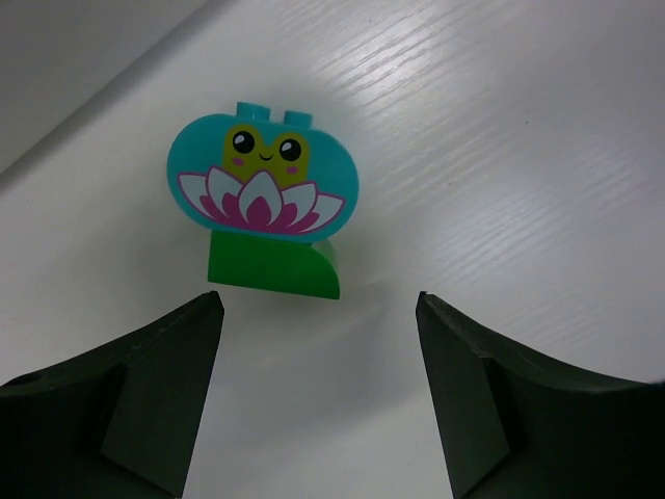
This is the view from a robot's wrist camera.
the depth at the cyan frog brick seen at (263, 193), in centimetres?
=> approx. 13.6 centimetres
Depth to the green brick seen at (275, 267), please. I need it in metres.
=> approx. 0.145 metres
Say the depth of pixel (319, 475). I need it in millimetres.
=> approx. 211 millimetres
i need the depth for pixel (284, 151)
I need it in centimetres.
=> approx. 13.3 centimetres
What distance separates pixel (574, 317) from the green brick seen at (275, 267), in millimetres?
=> approx. 141 millimetres
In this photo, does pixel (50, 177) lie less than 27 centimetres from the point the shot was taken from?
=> yes
